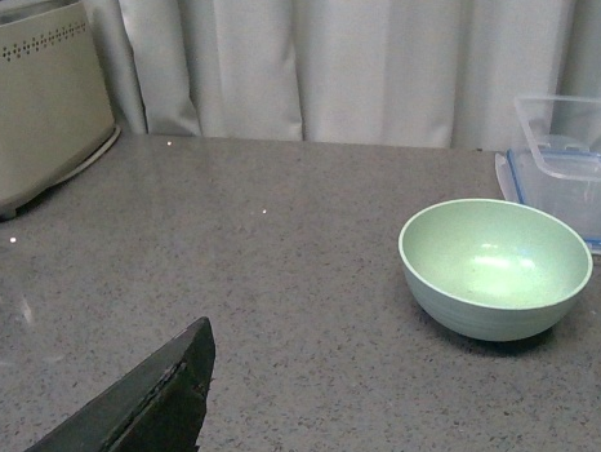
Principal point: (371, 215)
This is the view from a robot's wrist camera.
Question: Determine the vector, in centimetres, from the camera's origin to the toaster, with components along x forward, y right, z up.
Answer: (52.7, -35.0, 11.3)

